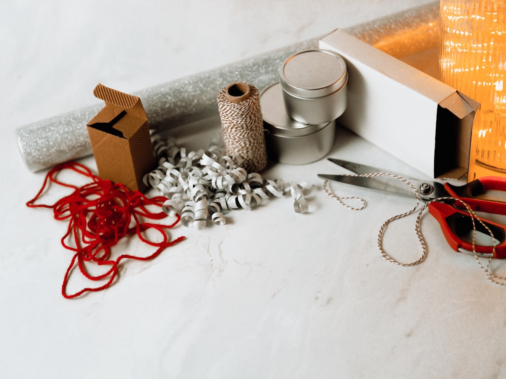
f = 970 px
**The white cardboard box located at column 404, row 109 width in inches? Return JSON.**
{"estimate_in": 3.6}

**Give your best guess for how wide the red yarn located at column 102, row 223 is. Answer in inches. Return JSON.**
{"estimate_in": 5.7}

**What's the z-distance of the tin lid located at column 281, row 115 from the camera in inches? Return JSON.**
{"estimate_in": 42.2}

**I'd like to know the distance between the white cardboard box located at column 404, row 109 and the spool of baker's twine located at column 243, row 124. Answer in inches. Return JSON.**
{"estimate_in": 6.7}

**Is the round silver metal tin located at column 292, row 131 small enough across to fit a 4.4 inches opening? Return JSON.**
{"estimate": true}

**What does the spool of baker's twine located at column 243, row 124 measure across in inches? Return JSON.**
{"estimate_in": 1.7}

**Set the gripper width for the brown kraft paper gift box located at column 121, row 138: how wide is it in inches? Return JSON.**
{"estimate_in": 2.5}

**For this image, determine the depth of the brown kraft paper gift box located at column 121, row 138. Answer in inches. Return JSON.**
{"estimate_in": 40.1}

